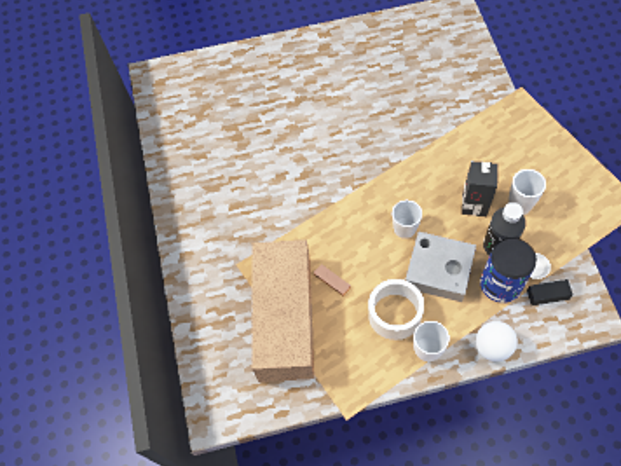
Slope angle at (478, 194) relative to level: 90 deg
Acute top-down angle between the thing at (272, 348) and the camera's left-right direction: 88 deg
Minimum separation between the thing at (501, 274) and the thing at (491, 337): 49 millimetres
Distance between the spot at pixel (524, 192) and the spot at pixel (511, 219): 166 millimetres
